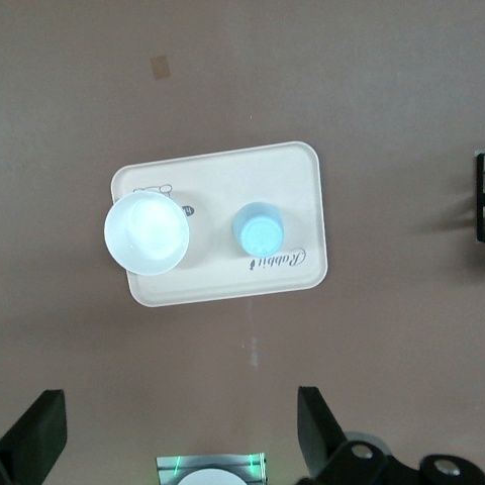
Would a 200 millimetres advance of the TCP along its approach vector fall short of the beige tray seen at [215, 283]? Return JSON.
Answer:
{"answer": true}
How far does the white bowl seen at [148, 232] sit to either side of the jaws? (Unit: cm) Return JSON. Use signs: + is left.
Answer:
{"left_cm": 8.0}
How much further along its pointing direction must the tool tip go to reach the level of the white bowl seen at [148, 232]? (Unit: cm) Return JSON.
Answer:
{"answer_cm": 42.3}
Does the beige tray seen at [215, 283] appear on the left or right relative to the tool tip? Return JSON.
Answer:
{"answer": "right"}
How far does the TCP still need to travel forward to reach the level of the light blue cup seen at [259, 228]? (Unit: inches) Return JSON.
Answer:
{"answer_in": 13.6}
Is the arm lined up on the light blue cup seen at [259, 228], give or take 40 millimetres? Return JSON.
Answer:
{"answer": false}
